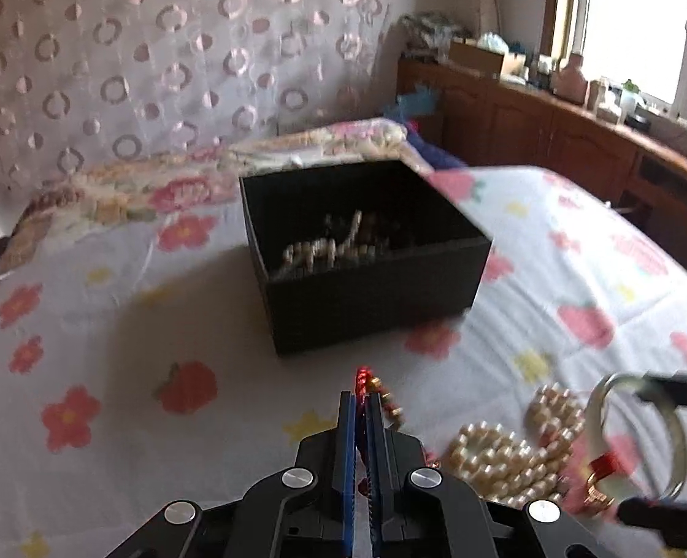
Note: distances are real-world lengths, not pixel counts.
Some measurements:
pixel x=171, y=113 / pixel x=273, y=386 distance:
192.7 cm.
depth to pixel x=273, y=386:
18.9 cm.
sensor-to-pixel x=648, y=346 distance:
20.7 cm.
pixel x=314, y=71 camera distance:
183.4 cm.
